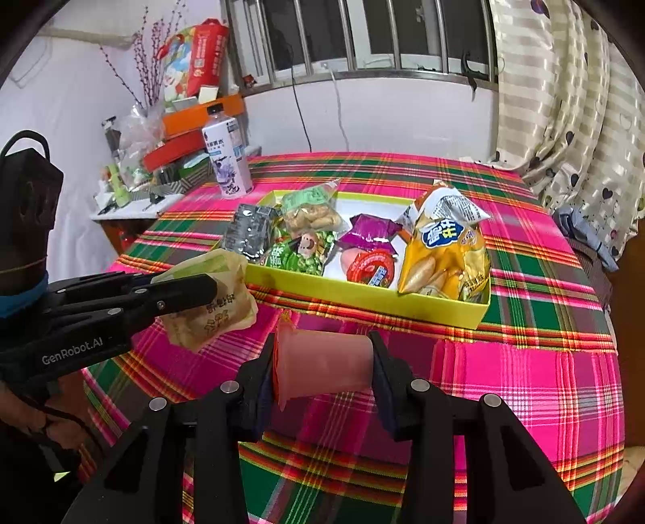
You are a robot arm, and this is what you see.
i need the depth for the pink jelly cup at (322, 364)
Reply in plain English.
Somewhere near 3.7 in.
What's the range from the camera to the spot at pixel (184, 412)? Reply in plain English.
Estimated at 2.6 in.
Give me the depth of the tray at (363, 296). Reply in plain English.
The tray at (363, 296) sits about 7.9 in away.
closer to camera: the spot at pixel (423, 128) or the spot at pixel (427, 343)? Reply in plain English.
It looks like the spot at pixel (427, 343) is nearer.
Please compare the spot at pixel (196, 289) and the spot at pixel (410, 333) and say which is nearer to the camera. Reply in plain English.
the spot at pixel (196, 289)
